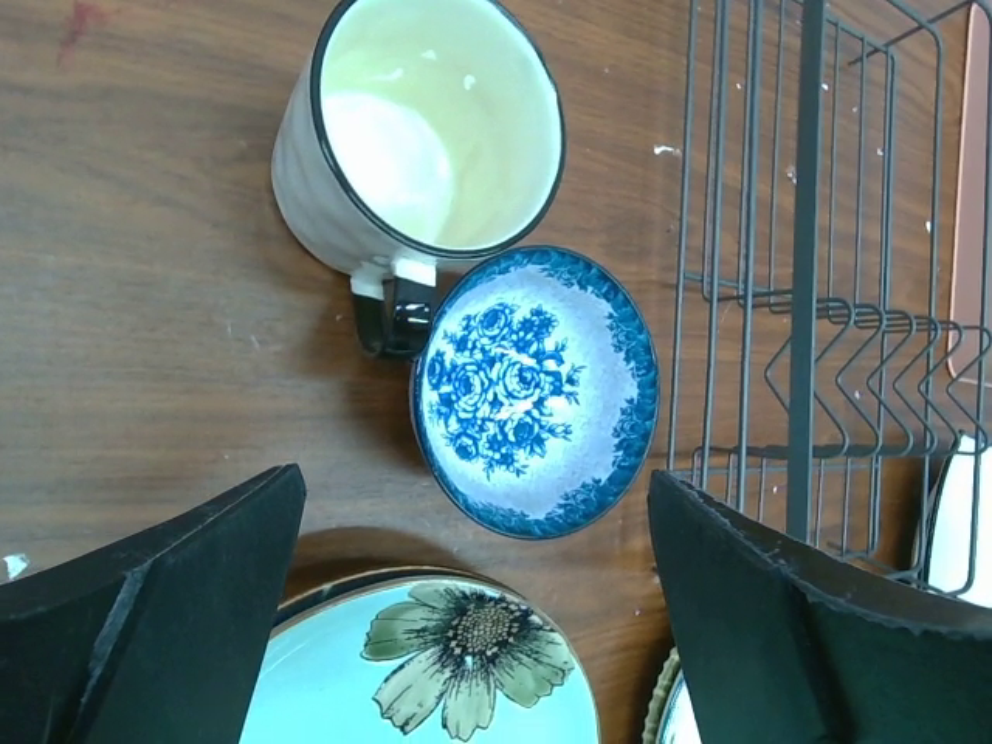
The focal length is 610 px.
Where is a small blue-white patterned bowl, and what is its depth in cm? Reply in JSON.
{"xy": [535, 383], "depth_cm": 29.0}
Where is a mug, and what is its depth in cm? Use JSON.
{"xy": [419, 158], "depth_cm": 26.9}
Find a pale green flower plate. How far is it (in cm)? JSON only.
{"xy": [425, 659], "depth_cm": 25.4}
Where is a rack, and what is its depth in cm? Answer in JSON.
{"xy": [870, 375], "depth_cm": 46.4}
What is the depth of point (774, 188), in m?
0.405
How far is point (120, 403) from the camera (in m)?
0.219
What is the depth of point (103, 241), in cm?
21.5
